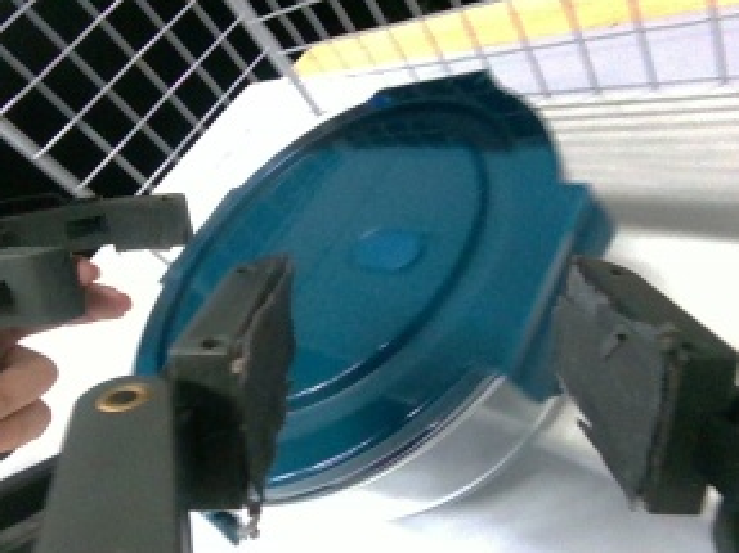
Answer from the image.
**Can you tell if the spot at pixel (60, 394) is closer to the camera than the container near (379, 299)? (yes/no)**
No.

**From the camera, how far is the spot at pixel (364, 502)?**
In camera coordinates, the spot at pixel (364, 502) has a depth of 203 mm.

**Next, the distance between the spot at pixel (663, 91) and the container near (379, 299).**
The distance of the spot at pixel (663, 91) from the container near (379, 299) is about 171 mm.

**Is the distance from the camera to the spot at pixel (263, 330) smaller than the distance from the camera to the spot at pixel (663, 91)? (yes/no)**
Yes.

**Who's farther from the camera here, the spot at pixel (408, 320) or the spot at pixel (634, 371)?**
Measured from the camera, the farther of the spot at pixel (408, 320) and the spot at pixel (634, 371) is the spot at pixel (408, 320).

